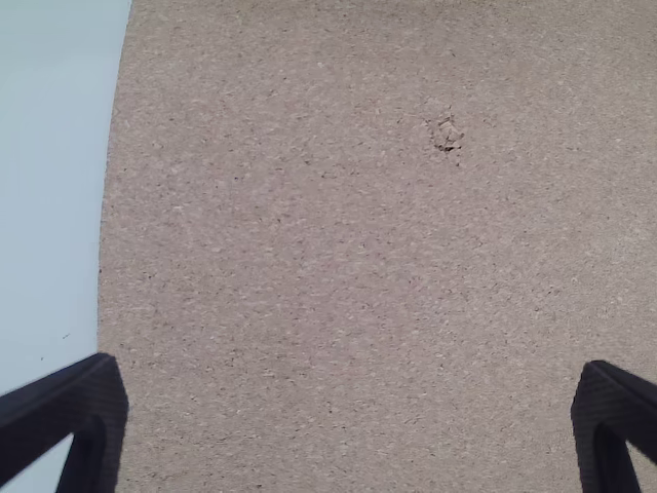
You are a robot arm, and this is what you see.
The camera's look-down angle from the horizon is 87°.
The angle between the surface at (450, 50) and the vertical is 90°.
